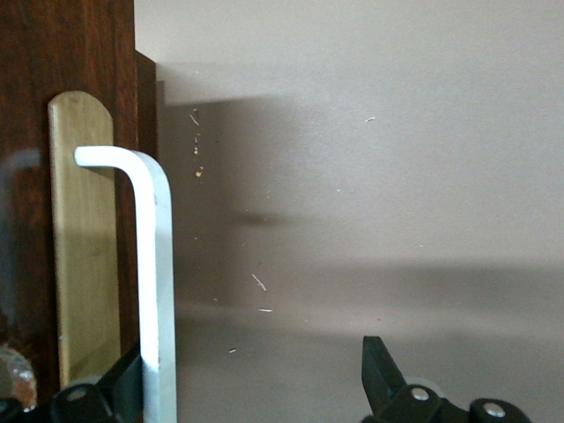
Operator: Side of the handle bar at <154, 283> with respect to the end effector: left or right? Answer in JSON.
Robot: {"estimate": "left"}
